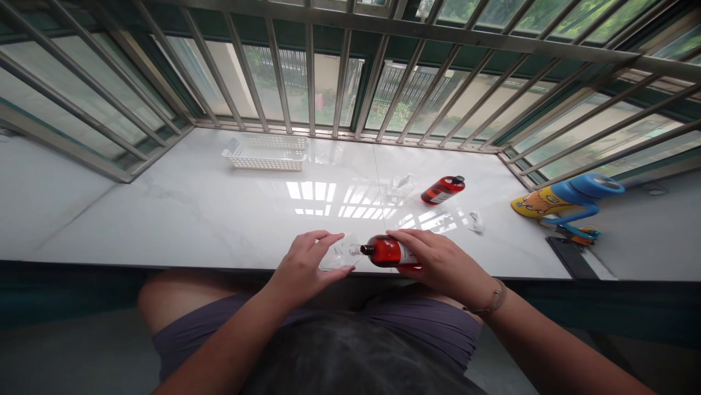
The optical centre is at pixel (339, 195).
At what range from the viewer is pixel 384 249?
0.941 ft

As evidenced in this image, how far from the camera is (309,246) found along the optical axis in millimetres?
275

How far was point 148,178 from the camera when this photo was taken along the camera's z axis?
53.0 cm

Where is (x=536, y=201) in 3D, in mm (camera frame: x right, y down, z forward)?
(620, 26, 531)

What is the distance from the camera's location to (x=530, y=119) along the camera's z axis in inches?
27.41

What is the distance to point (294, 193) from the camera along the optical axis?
1309 mm

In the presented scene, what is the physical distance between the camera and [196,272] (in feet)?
1.577

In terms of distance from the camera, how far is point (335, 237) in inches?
11.65

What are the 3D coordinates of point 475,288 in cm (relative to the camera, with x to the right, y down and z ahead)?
(18.5, 16.9, 23.0)

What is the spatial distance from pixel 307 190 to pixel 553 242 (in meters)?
1.194

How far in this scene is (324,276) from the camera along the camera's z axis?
273 millimetres

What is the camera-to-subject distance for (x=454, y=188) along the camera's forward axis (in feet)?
1.639

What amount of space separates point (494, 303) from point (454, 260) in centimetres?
7.2

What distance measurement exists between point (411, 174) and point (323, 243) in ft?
1.235

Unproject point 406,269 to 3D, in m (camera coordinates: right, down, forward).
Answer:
(0.120, 0.176, 0.304)

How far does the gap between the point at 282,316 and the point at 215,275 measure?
15.21 inches

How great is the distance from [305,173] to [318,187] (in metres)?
0.222
